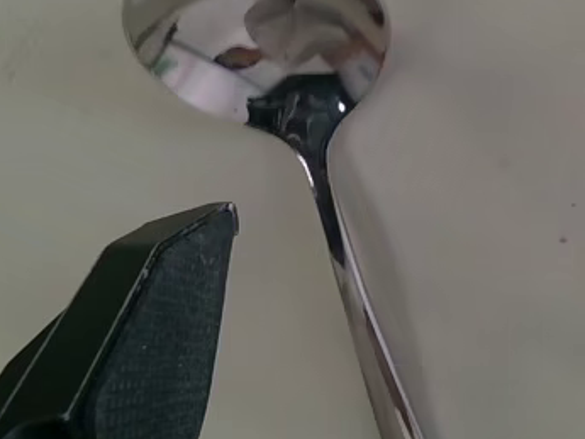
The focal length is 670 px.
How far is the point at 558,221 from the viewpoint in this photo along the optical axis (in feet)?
0.454

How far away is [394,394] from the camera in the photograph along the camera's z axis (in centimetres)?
16.3

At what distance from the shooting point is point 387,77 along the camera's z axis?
5.03 inches

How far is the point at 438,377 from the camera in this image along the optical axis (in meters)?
0.160

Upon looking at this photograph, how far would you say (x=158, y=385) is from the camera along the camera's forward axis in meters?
0.077

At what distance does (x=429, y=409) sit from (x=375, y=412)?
13 mm

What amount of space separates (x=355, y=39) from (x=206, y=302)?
2.26 inches

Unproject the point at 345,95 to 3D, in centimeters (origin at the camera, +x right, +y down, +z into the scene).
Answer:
(1.0, -2.4, 13.0)

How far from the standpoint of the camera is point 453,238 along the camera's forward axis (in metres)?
0.144

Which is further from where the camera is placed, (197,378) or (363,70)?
(363,70)

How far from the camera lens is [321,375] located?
6.33 inches

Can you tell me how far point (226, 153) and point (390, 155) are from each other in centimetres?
3.3

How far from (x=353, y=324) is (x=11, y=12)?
0.314ft

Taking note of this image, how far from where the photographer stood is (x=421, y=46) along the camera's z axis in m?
0.124

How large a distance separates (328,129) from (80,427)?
84 mm

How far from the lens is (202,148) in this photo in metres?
0.138

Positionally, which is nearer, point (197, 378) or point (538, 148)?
point (197, 378)

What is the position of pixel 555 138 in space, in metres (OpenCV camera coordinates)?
(0.053, -0.016, 0.130)

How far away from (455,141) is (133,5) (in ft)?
0.216

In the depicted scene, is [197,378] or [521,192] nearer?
[197,378]

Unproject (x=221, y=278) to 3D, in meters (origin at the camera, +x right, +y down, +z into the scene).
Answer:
(-0.010, 0.009, 0.101)
